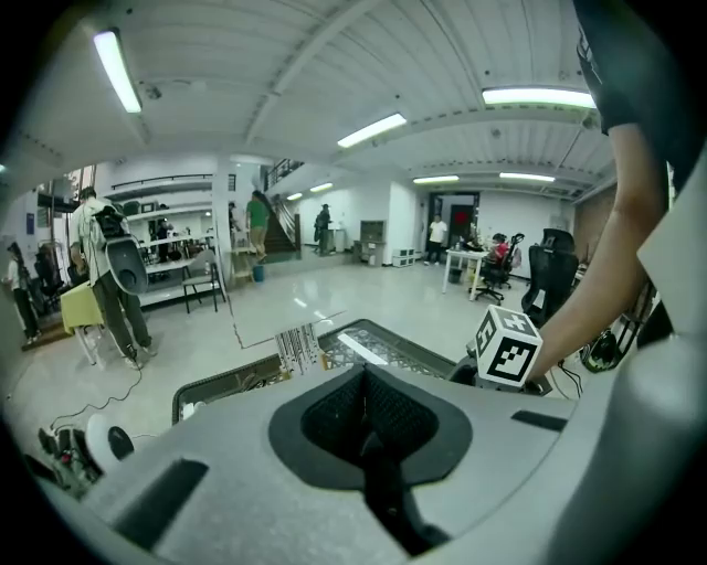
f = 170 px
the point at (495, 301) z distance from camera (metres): 2.40
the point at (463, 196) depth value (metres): 4.79
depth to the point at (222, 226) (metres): 2.35
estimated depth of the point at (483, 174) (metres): 3.35
